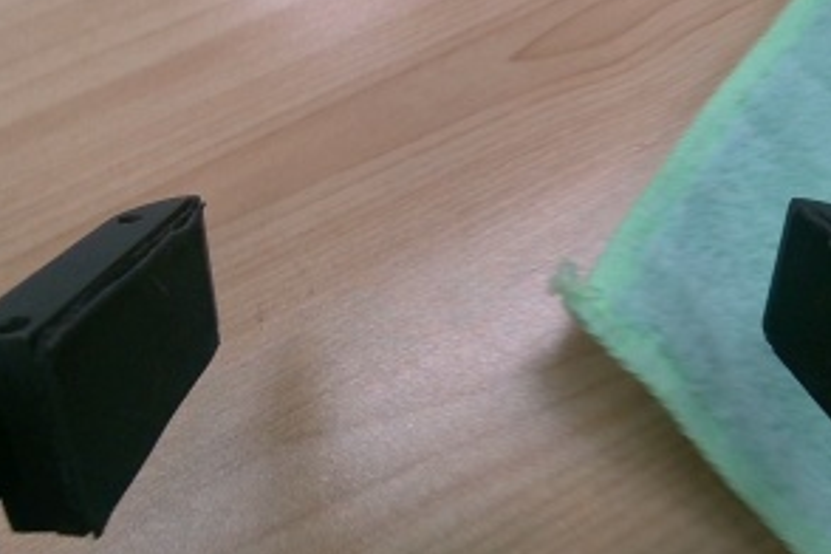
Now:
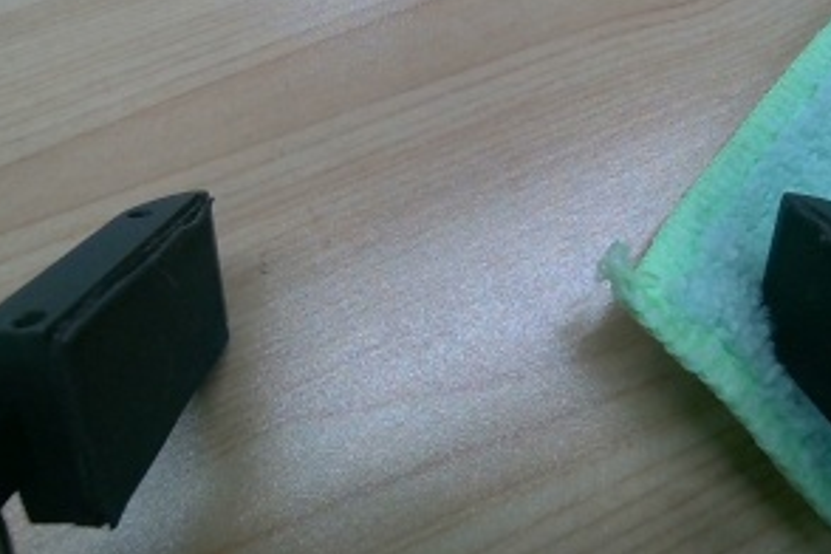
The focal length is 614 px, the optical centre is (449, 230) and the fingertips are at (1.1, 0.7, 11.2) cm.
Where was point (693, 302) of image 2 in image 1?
[632, 311]
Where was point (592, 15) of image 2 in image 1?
[528, 81]
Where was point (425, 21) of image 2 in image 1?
[387, 96]
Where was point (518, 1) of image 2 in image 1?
[465, 73]
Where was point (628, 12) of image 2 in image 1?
[559, 76]
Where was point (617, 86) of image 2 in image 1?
[550, 142]
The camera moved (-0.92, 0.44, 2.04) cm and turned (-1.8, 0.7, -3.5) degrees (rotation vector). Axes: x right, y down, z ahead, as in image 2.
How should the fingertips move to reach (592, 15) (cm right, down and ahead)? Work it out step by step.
Match in image 1: (528, 81)
Lens distortion: small
With the camera's turn undone = (528, 81) rotated by (1.8, -0.7, 3.5) degrees = (531, 66)
Parallax in x = 531 - 592 = -61 px
Pixels from centre = 531 - 449 = 82 px
Depth = (focal length · move right - pixels from centre · move ahead) / parallax = (614 · (-0.92) - 82 · 2.04) / (-61) = (-564.88 - 167.28) / (-61) = -732.16 / (-61) = 12.0 cm
Right of the camera = (x - centre x) · depth / focal length = (592 - 449) · 12.0 / 614 = 2.8 cm
Down from the camera = (y - centre y) · depth / focal length = (15 - 230) · 12.0 / 614 = -4.2 cm
Offset = (right, down, depth) - fingertips = (2.8, -4.2, 12.0) - (1.1, 0.7, 11.2) = (1.7, -4.9, 0.8) cm
Is that point where the fingertips would close? no
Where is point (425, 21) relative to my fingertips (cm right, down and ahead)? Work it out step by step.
Match in image 1: (387, 96)
Lens distortion: small
With the camera's turn undone = (387, 96) rotated by (1.8, -0.7, 3.5) degrees = (388, 72)
Parallax in y = 72 - 21 = 51 px
Pixels from centre = 72 - 230 = -158 px
Depth = (focal length · move down - pixels from centre · move ahead) / parallax = (614 · 0.44 - (-158) · 2.04) / 51 = (270.16 - (-322.32)) / 51 = 592.48 / 51 = 11.6 cm
Right of the camera = (x - centre x) · depth / focal length = (425 - 449) · 11.6 / 614 = -0.5 cm
Down from the camera = (y - centre y) · depth / focal length = (21 - 230) · 11.6 / 614 = -3.9 cm
Offset = (right, down, depth) - fingertips = (-0.5, -3.9, 11.6) - (1.1, 0.7, 11.2) = (-1.6, -4.6, 0.4) cm
Is that point where the fingertips would close? no
